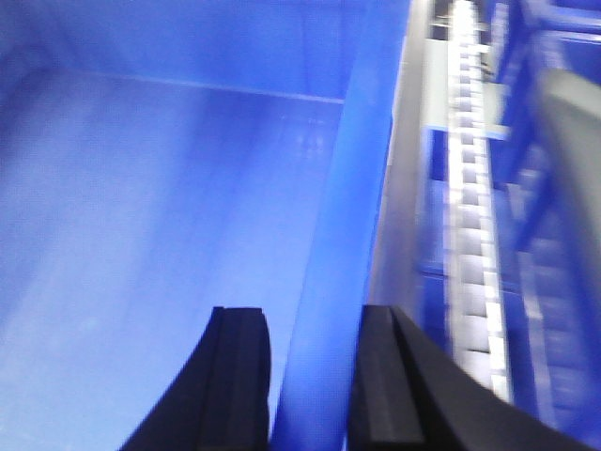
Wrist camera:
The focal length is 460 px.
Q1. Which of these two is further from the camera: the point at (386, 120), the point at (208, 150)?
A1. point at (208, 150)

Q2. Under 21 cm from the camera, the point at (366, 154)? Reply YES or NO.
A2. YES

Q3. Pick the farther one: the point at (515, 156) or the point at (204, 323).
A3. point at (515, 156)

Q4. Range to the point at (359, 349)? I need it in cm.
A4. 10.1

Q5. How much distance separates the camera from the point at (293, 199)? I need it in cm.
A5. 32.1

Q6. what is distance between the point at (208, 150) and the point at (386, 120)
I need it in cm.
A6. 19.2

Q7. Based on this photo, what's the distance between the point at (359, 349) and the point at (366, 154)? I need it in cm.
A7. 8.2

